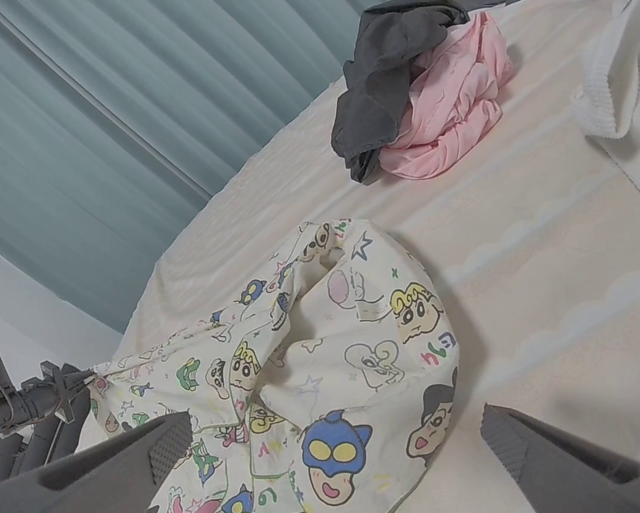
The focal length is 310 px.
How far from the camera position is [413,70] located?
0.944ft

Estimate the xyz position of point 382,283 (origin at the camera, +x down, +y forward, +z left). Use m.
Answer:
(0.019, 0.218, -0.044)

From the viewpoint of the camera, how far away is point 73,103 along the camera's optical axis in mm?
1266

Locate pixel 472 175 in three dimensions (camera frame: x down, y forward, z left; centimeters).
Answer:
(-7.1, 24.8, -13.3)

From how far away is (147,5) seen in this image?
105.1 centimetres

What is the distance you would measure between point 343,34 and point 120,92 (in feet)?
3.652

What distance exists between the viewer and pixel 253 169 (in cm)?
103.3

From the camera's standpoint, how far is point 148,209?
168.9 centimetres

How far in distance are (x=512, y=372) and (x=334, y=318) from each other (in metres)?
0.147

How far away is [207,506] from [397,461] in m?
0.204

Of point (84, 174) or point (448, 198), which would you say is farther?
point (84, 174)

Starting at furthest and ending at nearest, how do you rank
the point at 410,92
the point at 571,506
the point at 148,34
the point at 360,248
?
the point at 148,34
the point at 410,92
the point at 360,248
the point at 571,506

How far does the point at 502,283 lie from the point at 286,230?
0.343 m

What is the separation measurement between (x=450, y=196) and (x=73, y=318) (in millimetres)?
2879

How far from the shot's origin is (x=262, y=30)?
3.863 ft

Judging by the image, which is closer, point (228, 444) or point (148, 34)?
point (228, 444)

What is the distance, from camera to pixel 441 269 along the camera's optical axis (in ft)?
0.707

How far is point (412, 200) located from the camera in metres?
0.289

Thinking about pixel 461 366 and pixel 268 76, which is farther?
pixel 268 76

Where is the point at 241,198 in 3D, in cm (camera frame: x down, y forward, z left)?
(-16.6, 87.2, 22.7)

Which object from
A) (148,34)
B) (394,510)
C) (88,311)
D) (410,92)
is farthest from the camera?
(88,311)

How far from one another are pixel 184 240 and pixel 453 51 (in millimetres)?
1178

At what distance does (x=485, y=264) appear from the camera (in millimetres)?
191
